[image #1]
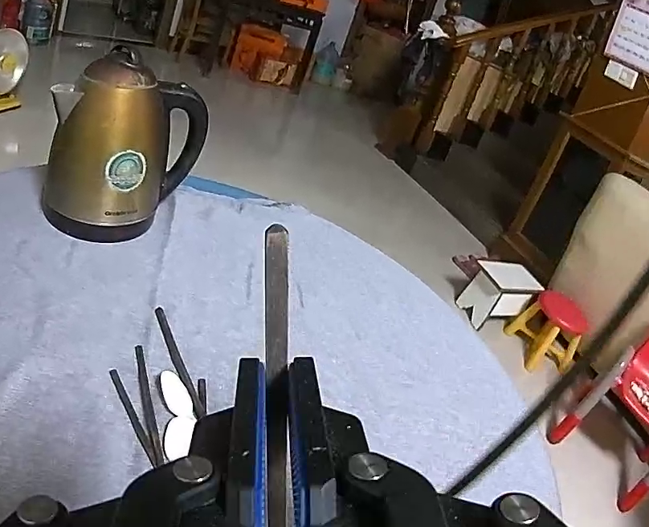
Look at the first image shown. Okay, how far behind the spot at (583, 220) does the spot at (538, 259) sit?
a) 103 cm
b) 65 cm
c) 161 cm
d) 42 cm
d) 42 cm

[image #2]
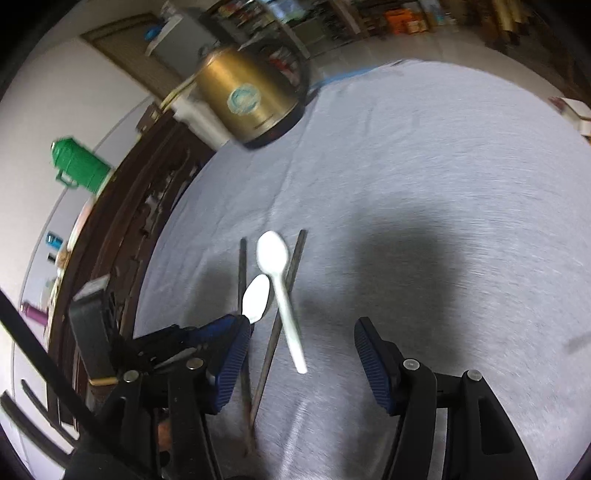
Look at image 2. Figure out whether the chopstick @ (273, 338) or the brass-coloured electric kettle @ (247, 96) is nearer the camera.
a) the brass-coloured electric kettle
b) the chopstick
b) the chopstick

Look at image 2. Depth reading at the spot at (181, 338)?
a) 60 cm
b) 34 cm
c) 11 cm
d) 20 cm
d) 20 cm

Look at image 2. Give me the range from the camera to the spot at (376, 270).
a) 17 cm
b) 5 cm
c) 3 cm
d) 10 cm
a) 17 cm

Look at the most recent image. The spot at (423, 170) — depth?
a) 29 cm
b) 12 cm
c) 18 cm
c) 18 cm

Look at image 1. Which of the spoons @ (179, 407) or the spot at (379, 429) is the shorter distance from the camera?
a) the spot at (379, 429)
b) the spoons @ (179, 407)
b) the spoons @ (179, 407)

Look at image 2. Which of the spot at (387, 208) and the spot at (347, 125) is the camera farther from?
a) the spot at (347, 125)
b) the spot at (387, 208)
a) the spot at (347, 125)

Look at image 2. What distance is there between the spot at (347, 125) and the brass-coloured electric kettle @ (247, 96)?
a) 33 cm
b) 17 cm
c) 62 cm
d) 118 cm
b) 17 cm

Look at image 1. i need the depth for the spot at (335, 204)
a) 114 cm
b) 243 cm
b) 243 cm

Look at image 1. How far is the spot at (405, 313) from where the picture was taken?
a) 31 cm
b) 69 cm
b) 69 cm

